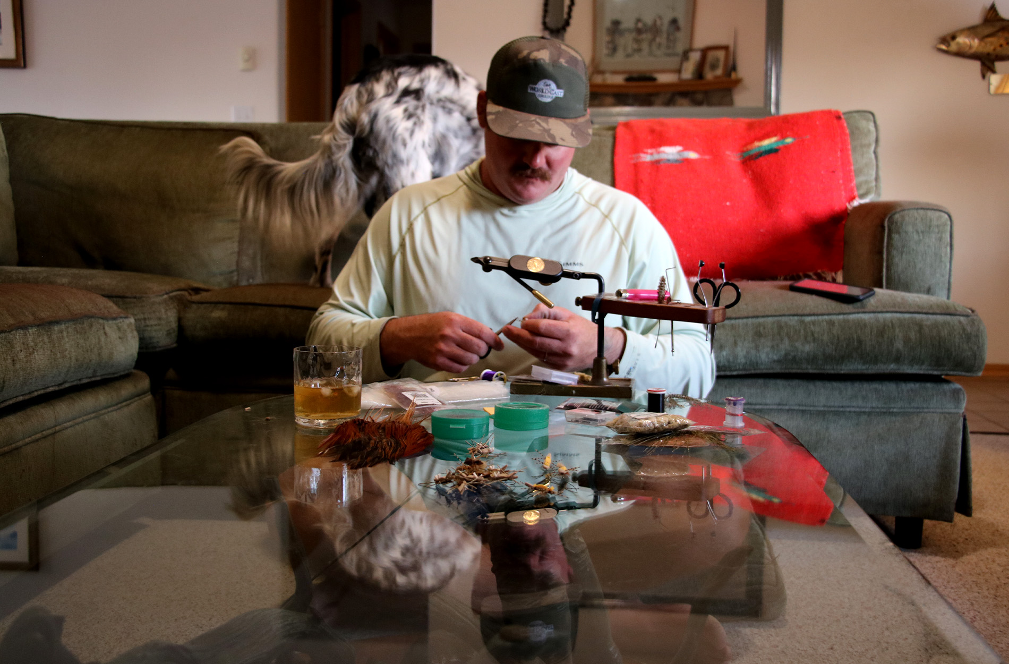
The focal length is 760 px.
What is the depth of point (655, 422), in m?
0.826
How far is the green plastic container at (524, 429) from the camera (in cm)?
85.2
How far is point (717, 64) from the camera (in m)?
3.312
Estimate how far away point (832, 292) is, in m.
1.617
